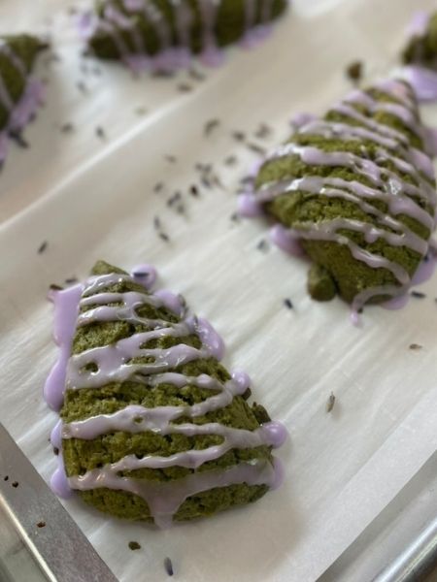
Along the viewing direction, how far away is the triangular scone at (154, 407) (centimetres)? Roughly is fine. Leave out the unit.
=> 35
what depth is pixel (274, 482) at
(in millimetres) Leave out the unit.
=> 362
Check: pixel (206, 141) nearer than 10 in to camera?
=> Nope
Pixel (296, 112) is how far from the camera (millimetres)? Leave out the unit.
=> 470
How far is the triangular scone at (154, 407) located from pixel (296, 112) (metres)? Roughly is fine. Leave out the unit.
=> 0.18
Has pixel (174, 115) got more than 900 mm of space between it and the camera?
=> Nope
